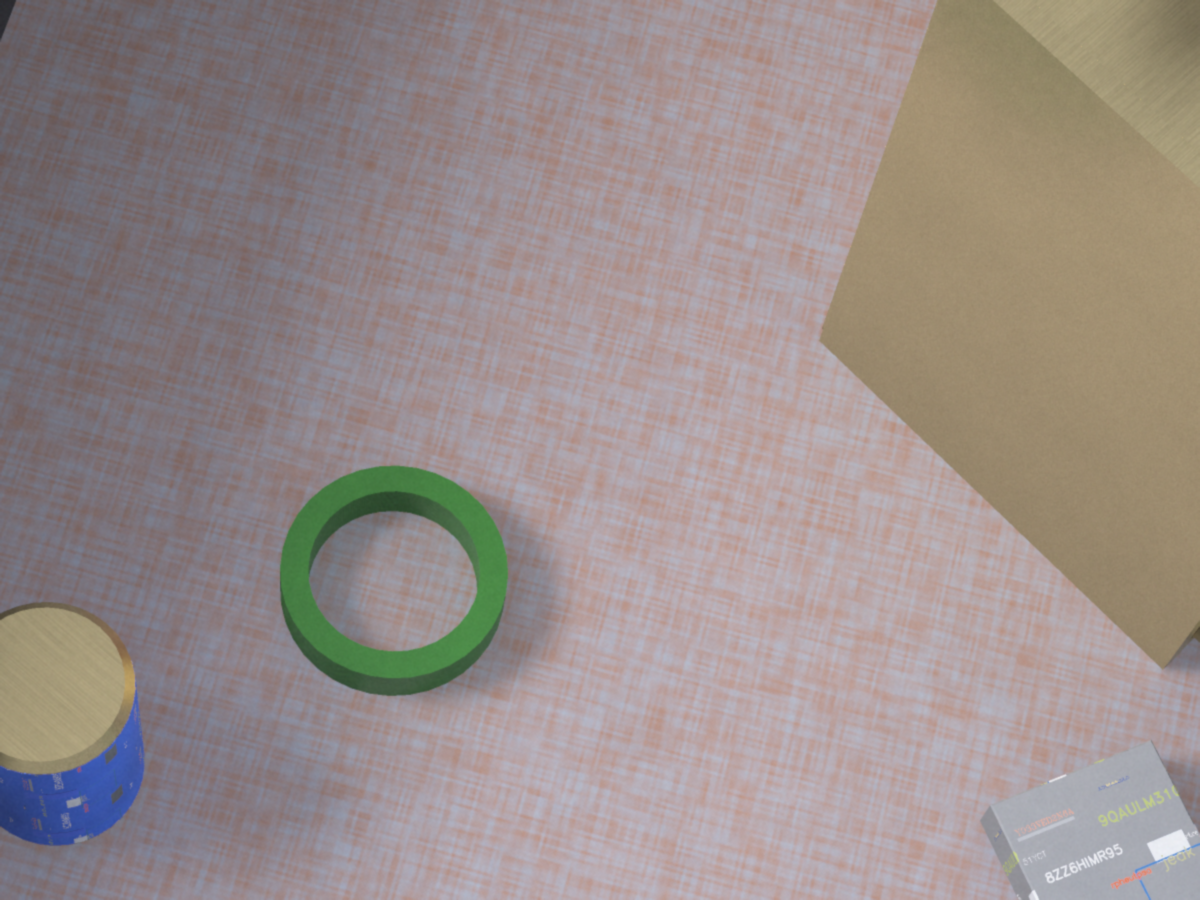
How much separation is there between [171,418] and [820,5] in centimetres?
38.5

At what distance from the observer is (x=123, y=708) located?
1.344 m

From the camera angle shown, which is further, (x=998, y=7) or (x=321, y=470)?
(x=321, y=470)

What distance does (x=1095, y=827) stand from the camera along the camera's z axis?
4.756 feet

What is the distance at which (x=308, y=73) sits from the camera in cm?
159.1

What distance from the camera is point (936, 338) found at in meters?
1.465

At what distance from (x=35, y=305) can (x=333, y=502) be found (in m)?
0.176

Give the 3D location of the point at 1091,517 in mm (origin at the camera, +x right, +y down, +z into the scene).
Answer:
(217, 30, 1463)

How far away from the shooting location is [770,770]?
1.473 metres

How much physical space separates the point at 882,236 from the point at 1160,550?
7.14 inches

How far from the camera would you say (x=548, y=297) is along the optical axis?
61.23 inches

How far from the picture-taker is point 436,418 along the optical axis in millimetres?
1526

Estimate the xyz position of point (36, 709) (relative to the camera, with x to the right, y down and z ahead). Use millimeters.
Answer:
(-228, 105, 1339)

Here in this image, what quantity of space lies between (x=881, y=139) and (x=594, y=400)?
0.657 ft

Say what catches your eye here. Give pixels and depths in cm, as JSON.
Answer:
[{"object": "can", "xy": [65, 725], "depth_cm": 133.8}]

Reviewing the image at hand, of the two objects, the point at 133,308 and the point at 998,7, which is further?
the point at 133,308

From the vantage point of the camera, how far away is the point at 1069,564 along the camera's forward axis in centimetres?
151.1
